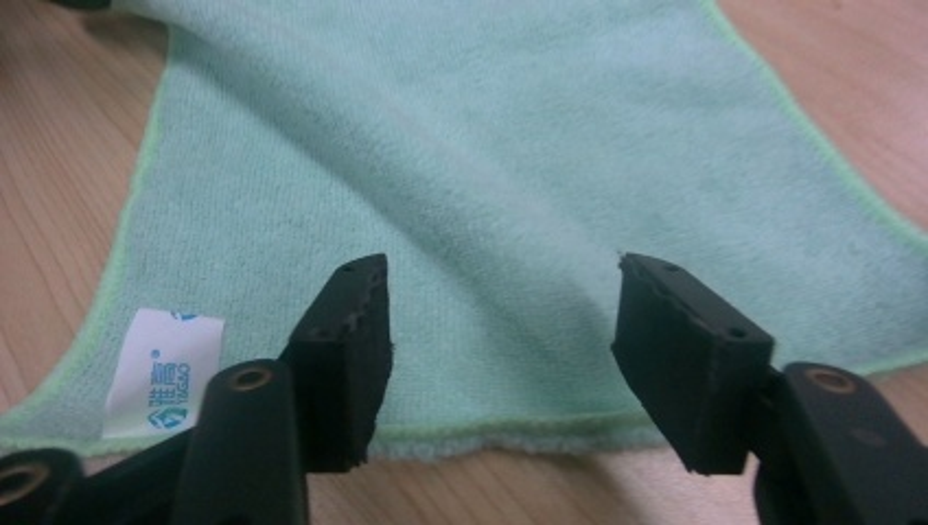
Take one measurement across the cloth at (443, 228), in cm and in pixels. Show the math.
Physical size ~ 25.3 cm
Opposite edges: (119, 228), (915, 228)
Size in pixels = 915 - 119 = 796 px
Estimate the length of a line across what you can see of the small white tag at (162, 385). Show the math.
Physical size ~ 3.5 cm
Opposite edges: (156, 434), (171, 314)
Size in pixels = sqrt((171 - 156)**2 + (434 - 314)**2) = 121 px
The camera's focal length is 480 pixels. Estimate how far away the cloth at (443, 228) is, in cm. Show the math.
Distance from the camera = focal length * physical size / size in pixels = 480 * 25.3 / 796 = 15.3 cm
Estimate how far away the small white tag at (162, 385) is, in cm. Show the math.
Distance from the camera = focal length * physical size / size in pixels = 480 * 3.5 / 121 = 13.9 cm
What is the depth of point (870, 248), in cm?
13.9
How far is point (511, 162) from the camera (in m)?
0.16
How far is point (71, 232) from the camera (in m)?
0.16
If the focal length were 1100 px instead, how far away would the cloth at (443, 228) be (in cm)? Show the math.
Distance from the camera = focal length * physical size / size in pixels = 1100 * 25.3 / 796 = 35.0 cm
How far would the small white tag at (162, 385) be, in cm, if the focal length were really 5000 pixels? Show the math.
Distance from the camera = focal length * physical size / size in pixels = 5000 * 3.5 / 121 = 144.6 cm
